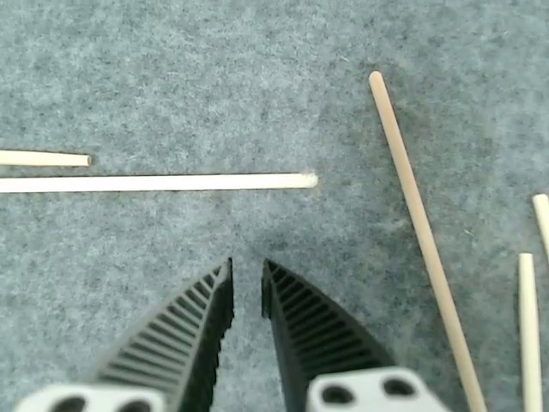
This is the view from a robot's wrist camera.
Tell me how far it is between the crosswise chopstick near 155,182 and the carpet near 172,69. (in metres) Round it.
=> 0.06 metres
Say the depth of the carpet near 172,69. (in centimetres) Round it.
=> 19 centimetres
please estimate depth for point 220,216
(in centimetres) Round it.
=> 18 centimetres
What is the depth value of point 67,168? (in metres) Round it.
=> 0.18 metres
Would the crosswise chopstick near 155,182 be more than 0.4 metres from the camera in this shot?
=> no
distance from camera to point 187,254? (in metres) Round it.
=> 0.18 metres
